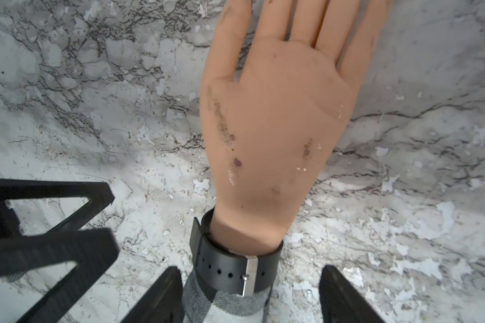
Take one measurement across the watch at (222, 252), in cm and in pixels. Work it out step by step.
Actual size ~ 5.7 cm
Endpoints: (190, 237), (274, 278)
Size in the image = sqrt((274 - 190)**2 + (278 - 237)**2) = 93 px
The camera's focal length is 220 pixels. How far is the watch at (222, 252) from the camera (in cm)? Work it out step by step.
Depth = focal length * actual size / size in the image = 220 * 5.7 / 93 = 13.5 cm
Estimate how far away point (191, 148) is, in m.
0.186
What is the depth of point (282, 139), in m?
0.119
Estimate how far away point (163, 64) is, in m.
0.186
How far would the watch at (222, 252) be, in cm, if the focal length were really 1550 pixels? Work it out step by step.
Depth = focal length * actual size / size in the image = 1550 * 5.7 / 93 = 95.0 cm
